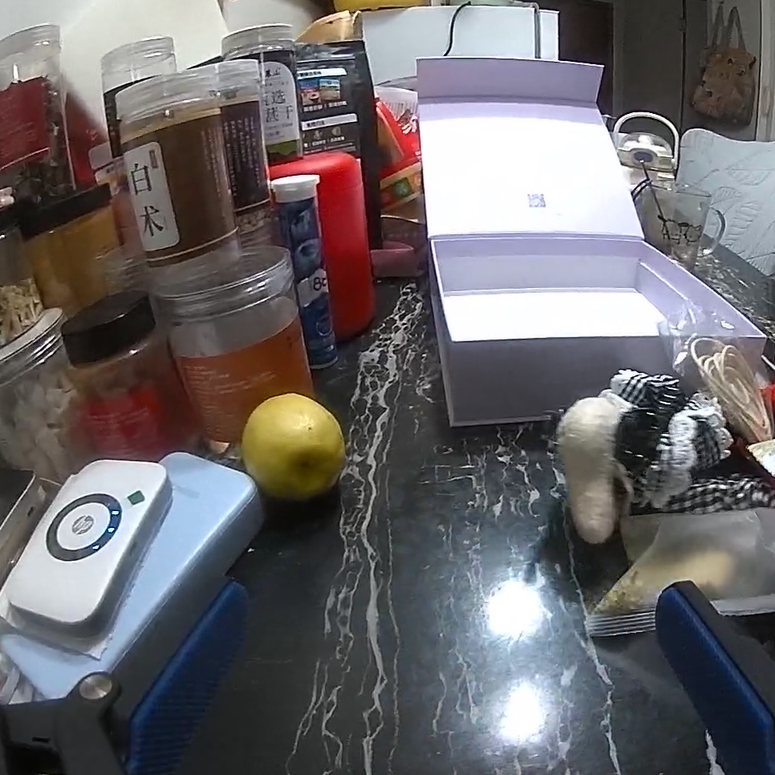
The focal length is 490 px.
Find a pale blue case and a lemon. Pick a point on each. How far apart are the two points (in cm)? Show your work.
Pale blue case: at (210, 513), depth ≈ 21.2 cm
Lemon: at (292, 444), depth ≈ 22.7 cm
Difference in the image plane ≈ 5.0 cm
Depth difference = 22.7 - 21.2 = 1.5 cm
Straight-line distance = √(difference in the image plane² + depth difference²) = √(5.0² + 1.5²) = 5.2 cm
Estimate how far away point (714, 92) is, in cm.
165.4
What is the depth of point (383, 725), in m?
0.16
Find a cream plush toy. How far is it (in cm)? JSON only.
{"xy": [591, 457], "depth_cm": 19.9}
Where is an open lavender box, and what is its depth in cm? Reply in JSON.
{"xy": [531, 305], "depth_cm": 44.3}
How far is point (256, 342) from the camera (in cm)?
25.0
